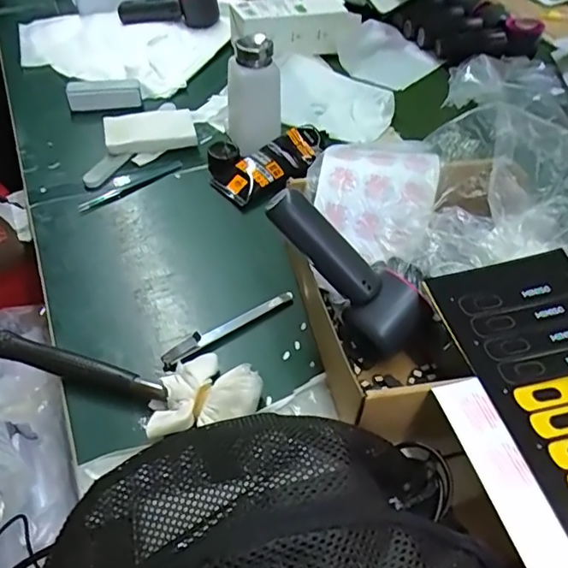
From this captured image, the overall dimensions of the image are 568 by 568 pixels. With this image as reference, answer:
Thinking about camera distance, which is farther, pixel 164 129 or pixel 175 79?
pixel 175 79

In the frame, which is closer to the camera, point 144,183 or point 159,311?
point 159,311

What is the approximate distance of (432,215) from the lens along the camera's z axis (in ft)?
1.608

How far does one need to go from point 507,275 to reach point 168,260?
0.982ft

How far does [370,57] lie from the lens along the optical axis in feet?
2.763

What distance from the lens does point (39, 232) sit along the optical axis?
55.2 cm

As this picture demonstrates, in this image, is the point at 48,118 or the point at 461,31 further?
the point at 461,31

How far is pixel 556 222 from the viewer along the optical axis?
1.452 ft

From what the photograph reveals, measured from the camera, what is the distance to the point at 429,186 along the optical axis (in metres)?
0.497

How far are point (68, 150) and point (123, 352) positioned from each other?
0.293m

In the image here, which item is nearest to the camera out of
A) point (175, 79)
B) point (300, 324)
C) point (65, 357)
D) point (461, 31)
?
point (65, 357)

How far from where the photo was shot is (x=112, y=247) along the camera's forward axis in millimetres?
525

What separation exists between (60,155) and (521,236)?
48.9cm

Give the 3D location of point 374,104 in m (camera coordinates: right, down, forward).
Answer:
(0.120, -0.238, 0.719)

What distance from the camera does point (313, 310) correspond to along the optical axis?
46.8 centimetres

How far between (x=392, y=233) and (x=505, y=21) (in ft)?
1.881

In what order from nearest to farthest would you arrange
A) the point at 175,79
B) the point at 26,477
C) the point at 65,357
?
the point at 65,357, the point at 26,477, the point at 175,79

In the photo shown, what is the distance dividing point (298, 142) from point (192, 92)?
242 mm

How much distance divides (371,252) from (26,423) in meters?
0.502

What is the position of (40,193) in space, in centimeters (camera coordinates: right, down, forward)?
(-25.4, -9.4, 56.7)

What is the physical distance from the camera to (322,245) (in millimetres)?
413

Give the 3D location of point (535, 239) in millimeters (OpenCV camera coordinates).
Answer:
(205, -36, 441)

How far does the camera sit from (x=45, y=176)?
58.7 centimetres
